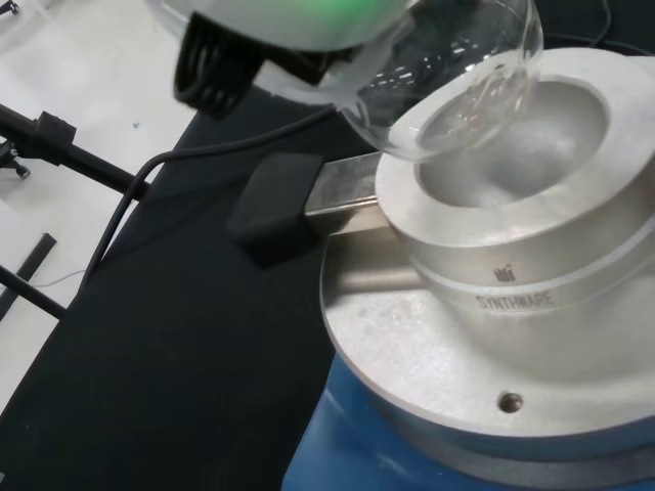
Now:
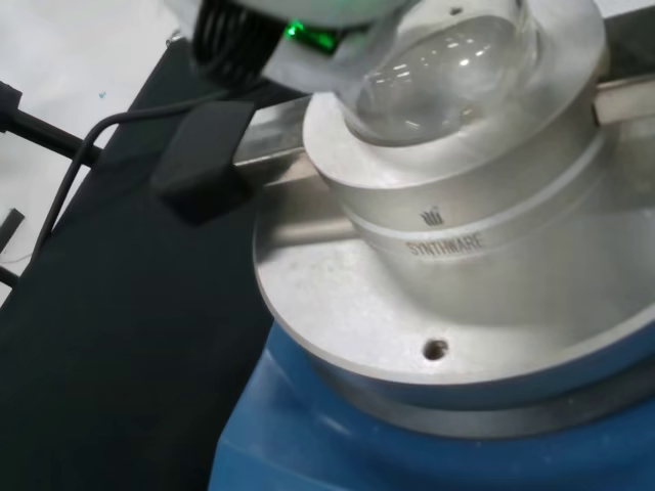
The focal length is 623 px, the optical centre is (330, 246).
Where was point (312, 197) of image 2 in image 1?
[377, 247]
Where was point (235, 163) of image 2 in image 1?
[307, 212]
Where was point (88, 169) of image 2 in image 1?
[136, 202]
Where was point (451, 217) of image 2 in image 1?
[523, 275]
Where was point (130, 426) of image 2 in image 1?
[182, 457]
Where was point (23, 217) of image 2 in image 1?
[54, 242]
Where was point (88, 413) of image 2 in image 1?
[140, 444]
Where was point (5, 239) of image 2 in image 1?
[37, 263]
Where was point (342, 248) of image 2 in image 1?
[409, 297]
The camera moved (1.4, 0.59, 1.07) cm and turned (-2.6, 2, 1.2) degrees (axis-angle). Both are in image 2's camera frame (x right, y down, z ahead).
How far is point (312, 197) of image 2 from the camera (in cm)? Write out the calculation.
In image 1: (377, 247)
Lens distortion: small
With the camera's turn undone = (377, 247) rotated by (2.6, -2, -1.2) degrees = (355, 218)
Disparity in x = 355 - 312 = 43 px
Pixels from centre = 355 - 330 = 25 px
Depth = (focal length * move right - pixels from centre * move ahead) / disparity = (623 * 1.4 - 25 * 1.07) / 43 = (872.2 - 26.75) / 43 = 845.45 / 43 = 19.7 cm
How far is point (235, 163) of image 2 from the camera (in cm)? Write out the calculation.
In image 1: (307, 212)
Lens distortion: small
With the camera's turn undone = (307, 212) rotated by (2.6, -2, -1.2) degrees = (284, 184)
Disparity in x = 284 - 235 = 49 px
Pixels from centre = 284 - 330 = -46 px
Depth = (focal length * move right - pixels from centre * move ahead) / disparity = (623 * 1.4 - (-46) * 1.07) / 49 = (872.2 - (-49.22)) / 49 = 921.42 / 49 = 18.8 cm
